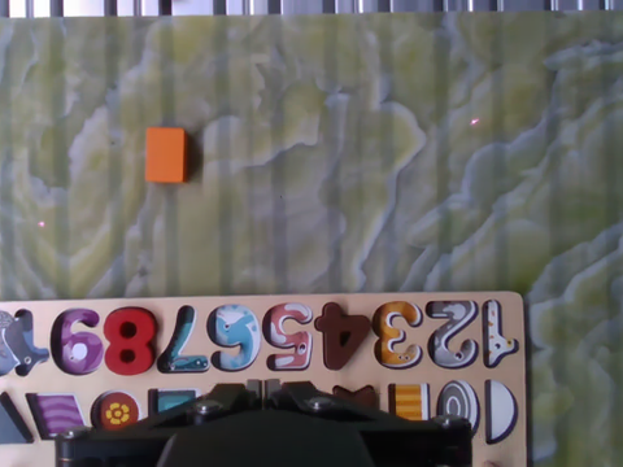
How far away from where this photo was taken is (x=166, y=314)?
417 millimetres

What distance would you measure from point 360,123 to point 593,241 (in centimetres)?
18.9

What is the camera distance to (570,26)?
43.9 centimetres

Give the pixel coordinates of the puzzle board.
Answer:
(244, 376)

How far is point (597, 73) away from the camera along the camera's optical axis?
17.33 inches

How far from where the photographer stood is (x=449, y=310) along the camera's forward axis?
43.0cm

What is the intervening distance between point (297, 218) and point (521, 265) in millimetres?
165

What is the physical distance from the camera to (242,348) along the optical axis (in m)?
0.423

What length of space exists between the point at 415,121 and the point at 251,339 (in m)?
0.199

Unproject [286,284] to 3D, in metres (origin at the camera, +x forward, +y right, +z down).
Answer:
(0.430, -0.019, 0.038)

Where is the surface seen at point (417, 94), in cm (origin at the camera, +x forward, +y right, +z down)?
(43.4, 7.7, -10.2)

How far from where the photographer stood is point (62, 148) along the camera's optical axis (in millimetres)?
422

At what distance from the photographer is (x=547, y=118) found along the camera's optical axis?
43.8cm

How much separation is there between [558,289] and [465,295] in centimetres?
6.9

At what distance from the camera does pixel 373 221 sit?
432mm
